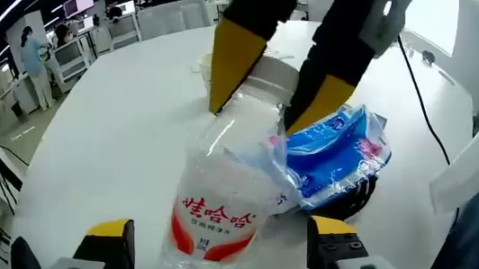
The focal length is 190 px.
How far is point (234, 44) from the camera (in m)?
0.07
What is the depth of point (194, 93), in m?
0.37
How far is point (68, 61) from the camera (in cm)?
183.7
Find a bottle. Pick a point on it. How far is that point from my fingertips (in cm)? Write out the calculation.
Where the fingertips would meet: at (217, 210), depth: about 12.4 cm
Bottle: at (233, 180), depth: about 8.0 cm
Forward = object depth - fingertip depth = 8.0 - 12.4 = -4.4 cm
Right of the fingertips: about 0.8 cm
Down from the fingertips: about -3.2 cm
Straight-line distance = sqrt(forward^2 + right^2 + down^2) = sqrt((-4.4)^2 + 0.8^2 + (-3.2)^2) = 5.5 cm
